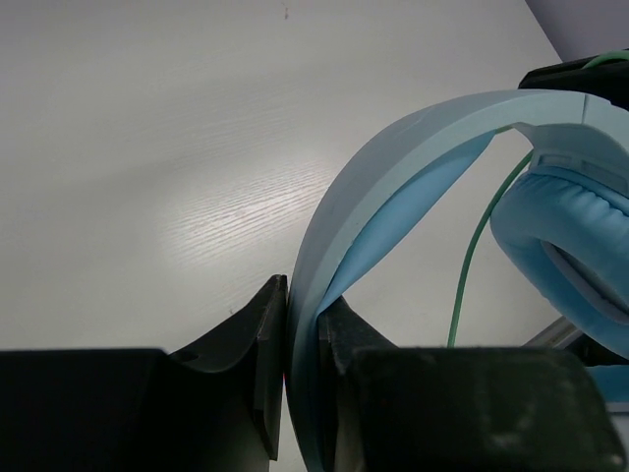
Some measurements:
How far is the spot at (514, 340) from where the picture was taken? It's about 469 millimetres away.
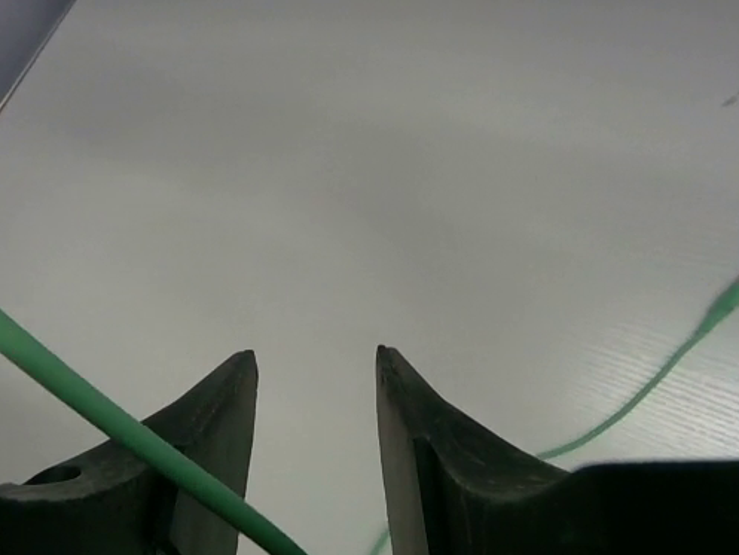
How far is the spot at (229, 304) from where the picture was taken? It's about 421 millimetres away.
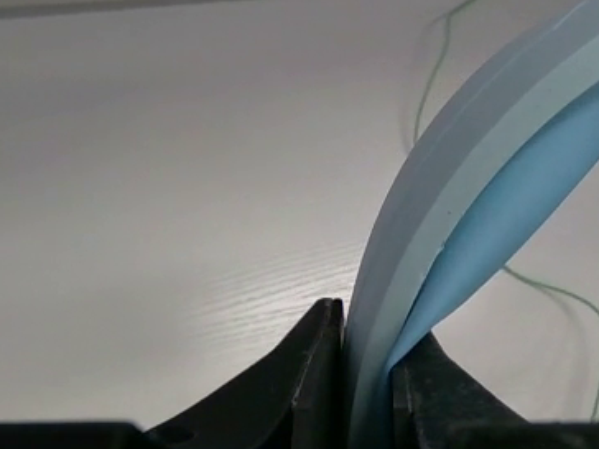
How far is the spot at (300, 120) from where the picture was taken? It's about 619 millimetres away.
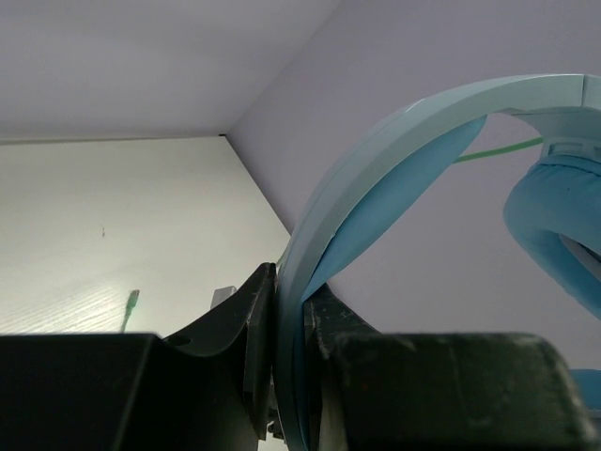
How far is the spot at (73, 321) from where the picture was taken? It's about 513 millimetres away.
